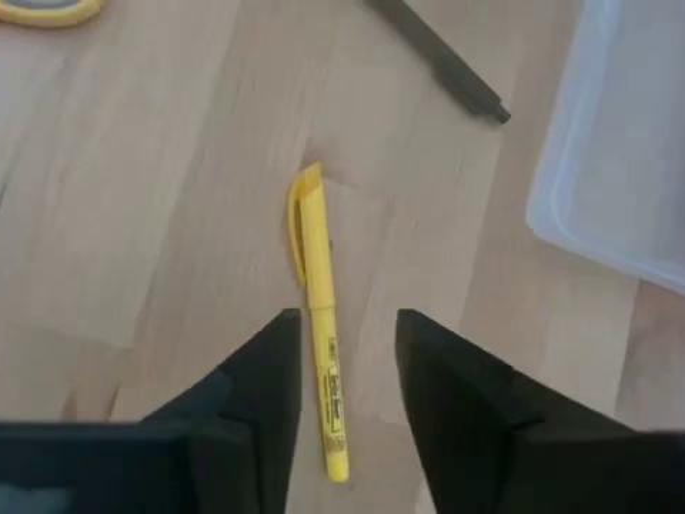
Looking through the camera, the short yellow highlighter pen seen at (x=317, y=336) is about 202 mm away.
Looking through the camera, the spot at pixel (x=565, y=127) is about 249 mm away.
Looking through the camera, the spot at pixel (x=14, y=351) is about 171 mm away.
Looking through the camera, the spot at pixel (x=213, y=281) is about 195 mm away.
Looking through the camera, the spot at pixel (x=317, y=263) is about 199 mm away.
